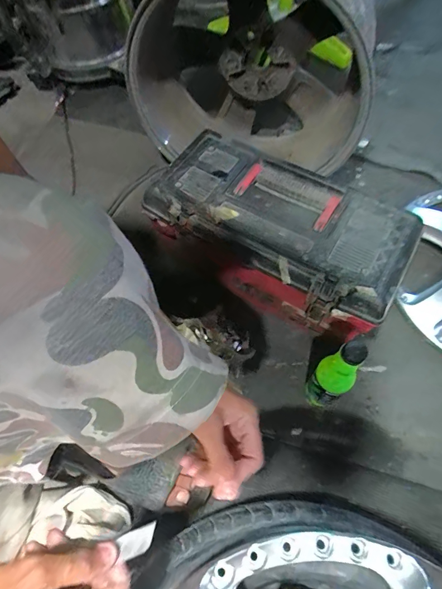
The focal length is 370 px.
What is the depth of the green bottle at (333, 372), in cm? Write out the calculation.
Edges: (306, 397), (368, 349)
Actual size ≈ 11.6 cm
Size in the image = sqrt((368 - 306)^2 + (397 - 349)^2) = 78 px
Depth = focal length * actual size / size in the image = 370 * 11.6 / 78 = 55.0 cm
